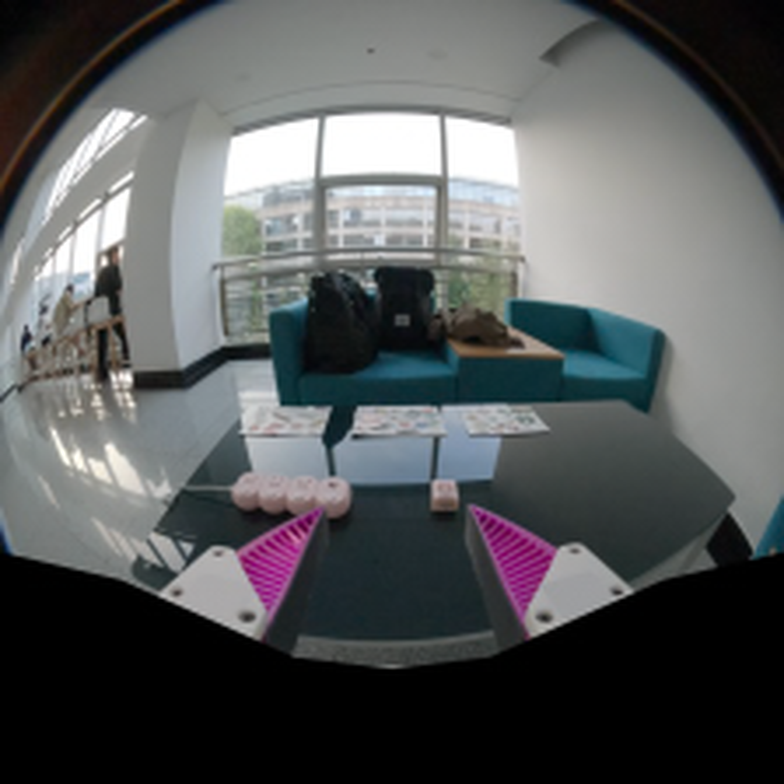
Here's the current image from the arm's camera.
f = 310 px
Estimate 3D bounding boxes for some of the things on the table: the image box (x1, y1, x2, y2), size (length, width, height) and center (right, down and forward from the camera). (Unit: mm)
pink cube: [315, 476, 354, 518]; [61, 49, 36]; [-85, 165, 439] mm
pink cube: [287, 476, 318, 514]; [65, 44, 37]; [-136, 163, 441] mm
pink cube: [430, 480, 458, 511]; [40, 36, 32]; [81, 164, 447] mm

